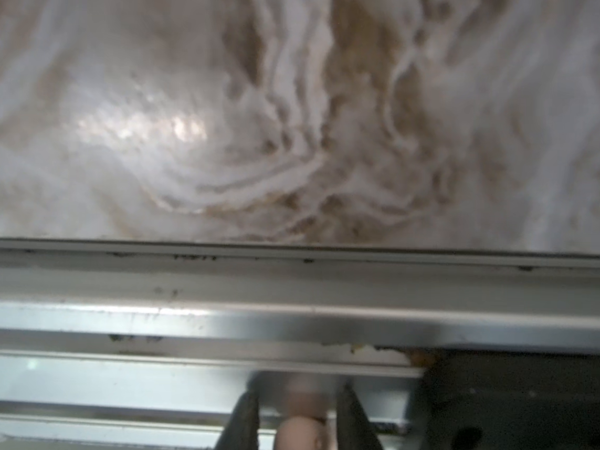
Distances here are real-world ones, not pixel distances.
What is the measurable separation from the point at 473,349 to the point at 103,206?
0.282 ft

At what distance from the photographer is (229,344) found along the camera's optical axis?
0.09 meters

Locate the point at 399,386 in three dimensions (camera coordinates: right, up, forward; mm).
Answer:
(25, -39, 93)

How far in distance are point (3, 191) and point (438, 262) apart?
9.3 cm

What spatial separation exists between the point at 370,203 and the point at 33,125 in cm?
6.1

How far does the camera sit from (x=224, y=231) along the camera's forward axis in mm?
71

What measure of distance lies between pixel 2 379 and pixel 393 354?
0.11 m

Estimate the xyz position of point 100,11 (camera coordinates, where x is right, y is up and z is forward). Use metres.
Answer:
(-0.030, 0.030, 0.051)

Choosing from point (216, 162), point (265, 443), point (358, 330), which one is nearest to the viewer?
point (216, 162)

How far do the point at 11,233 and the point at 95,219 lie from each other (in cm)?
2.0

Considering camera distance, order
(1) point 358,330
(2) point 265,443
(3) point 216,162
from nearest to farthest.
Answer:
(3) point 216,162 < (1) point 358,330 < (2) point 265,443

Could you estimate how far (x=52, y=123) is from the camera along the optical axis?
60 millimetres

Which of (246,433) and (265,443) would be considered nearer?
(246,433)

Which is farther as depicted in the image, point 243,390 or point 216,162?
point 243,390

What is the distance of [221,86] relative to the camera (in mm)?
55

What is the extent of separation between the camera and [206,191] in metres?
0.07

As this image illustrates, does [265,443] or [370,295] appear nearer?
[370,295]

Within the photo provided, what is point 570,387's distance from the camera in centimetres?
7.2

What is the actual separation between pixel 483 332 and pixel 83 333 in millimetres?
99

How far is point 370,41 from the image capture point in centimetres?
5.1

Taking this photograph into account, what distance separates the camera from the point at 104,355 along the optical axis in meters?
0.09

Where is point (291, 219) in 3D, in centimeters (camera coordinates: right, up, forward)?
(-0.2, 0.1, 6.8)

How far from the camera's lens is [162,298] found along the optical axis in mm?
83
